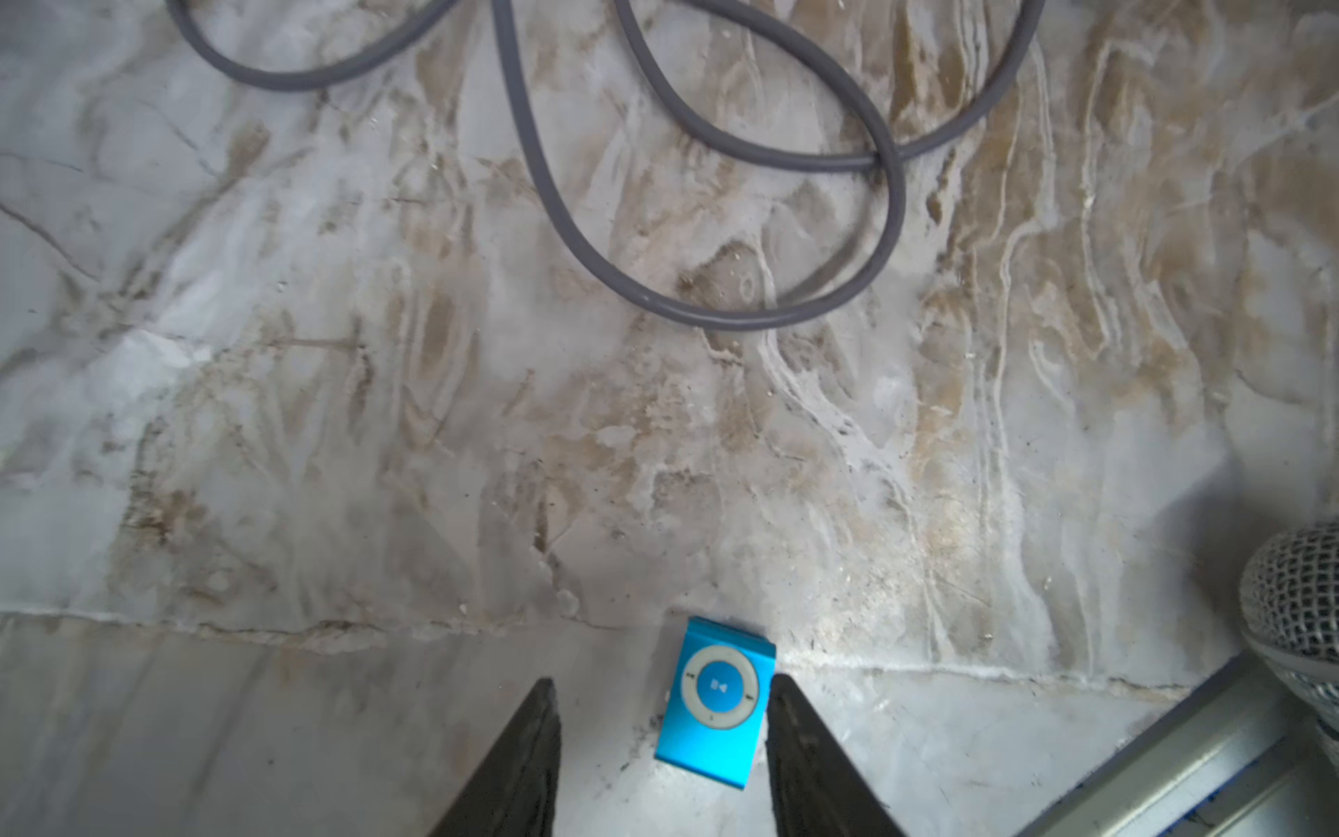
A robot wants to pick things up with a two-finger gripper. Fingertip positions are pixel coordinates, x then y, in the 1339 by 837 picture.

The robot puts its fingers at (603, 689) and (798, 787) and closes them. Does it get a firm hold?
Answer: Yes

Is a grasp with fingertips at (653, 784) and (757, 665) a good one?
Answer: No

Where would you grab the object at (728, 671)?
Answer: [[638, 662], [792, 718]]

